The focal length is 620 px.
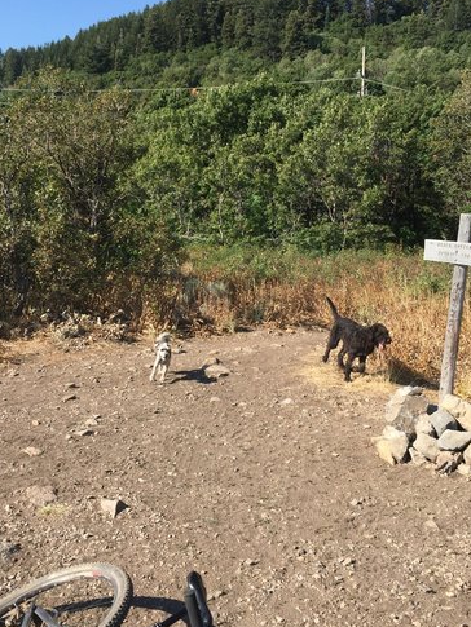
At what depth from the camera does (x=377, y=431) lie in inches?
212

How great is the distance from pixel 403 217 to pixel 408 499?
63.7ft

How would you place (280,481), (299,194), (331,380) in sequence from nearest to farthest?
(280,481), (331,380), (299,194)

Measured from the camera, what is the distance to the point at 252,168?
1785 cm

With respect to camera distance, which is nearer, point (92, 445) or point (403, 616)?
point (403, 616)

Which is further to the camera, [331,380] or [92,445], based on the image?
[331,380]

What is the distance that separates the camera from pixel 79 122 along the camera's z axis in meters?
8.96

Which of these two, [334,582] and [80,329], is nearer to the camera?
[334,582]

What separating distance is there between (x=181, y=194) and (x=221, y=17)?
64.1 meters

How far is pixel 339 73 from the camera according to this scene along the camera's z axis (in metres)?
41.7

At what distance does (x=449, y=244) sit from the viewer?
18.0 feet

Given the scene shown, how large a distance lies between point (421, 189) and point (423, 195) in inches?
11.6

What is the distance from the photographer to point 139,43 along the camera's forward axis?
231 ft

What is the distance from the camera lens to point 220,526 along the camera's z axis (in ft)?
12.4

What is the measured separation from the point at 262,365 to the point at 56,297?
11.1ft

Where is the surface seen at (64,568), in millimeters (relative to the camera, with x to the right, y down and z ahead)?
(-892, 1326, 3191)

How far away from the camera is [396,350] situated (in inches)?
285

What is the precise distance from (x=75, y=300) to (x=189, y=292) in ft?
5.88

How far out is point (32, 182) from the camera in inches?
346

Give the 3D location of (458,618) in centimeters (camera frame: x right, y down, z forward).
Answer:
(106, 145, 298)

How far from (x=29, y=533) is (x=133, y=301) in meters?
5.78

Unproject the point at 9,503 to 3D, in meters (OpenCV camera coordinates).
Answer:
(-1.48, 1.25, 4.01)

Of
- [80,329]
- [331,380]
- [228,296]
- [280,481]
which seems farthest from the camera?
[228,296]
